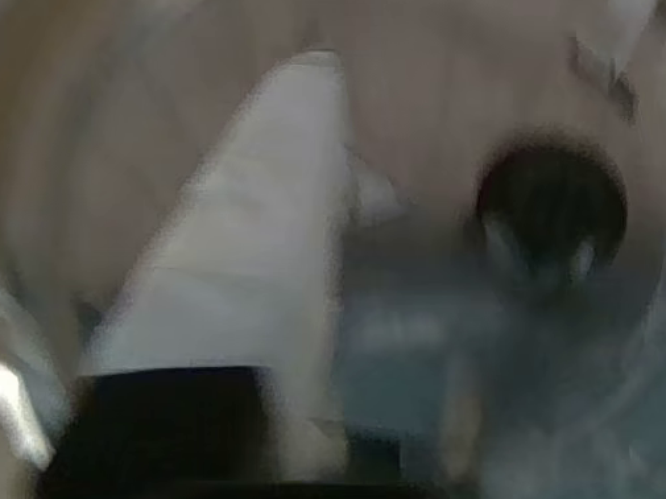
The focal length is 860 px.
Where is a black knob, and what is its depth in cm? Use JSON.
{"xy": [550, 207], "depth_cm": 24.5}
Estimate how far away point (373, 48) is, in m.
0.294
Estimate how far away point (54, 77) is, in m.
0.270
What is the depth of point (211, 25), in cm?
28.9
